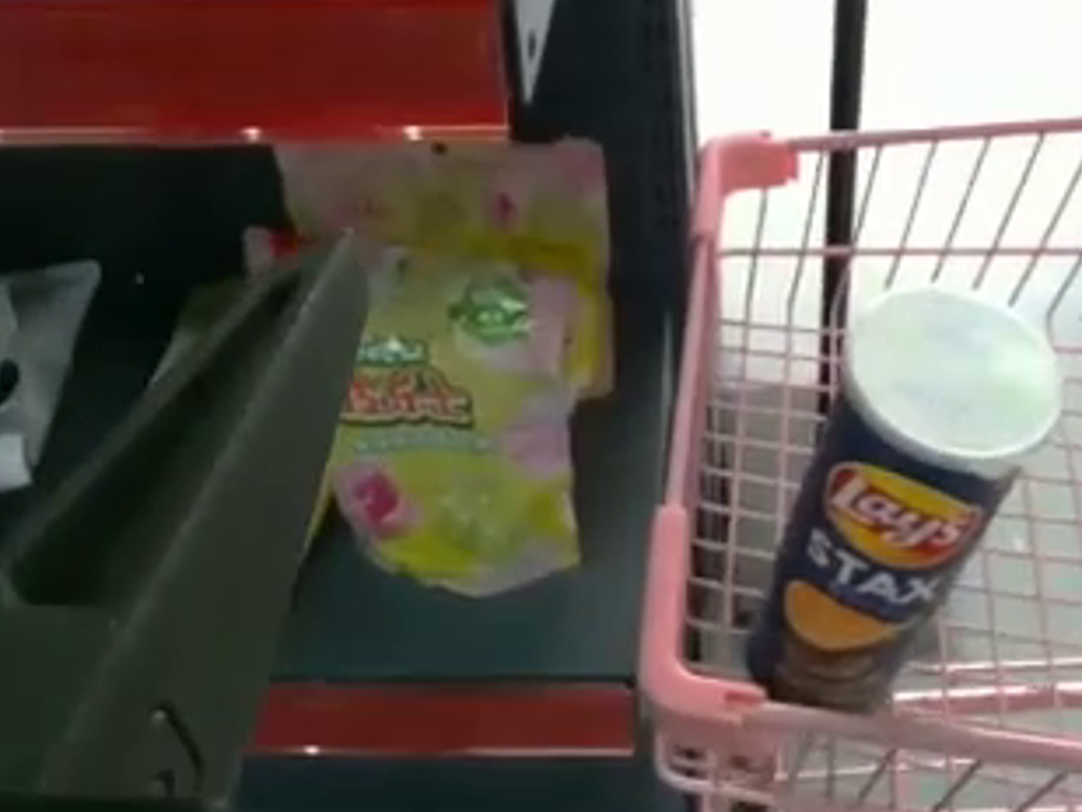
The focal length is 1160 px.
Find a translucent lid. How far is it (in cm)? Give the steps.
Location: (947, 362)
Edges: (846, 353), (1060, 406)
Span in the image = √((1060 - 846)² + (406 - 353)²) = 220 px
Actual span ≈ 6.6 cm
Depth = focal length × actual span / span in the image = 1160 × 6.6 / 220 = 34.8 cm
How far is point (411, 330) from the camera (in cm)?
55.6
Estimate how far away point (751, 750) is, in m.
0.378
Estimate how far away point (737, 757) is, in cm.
41.6
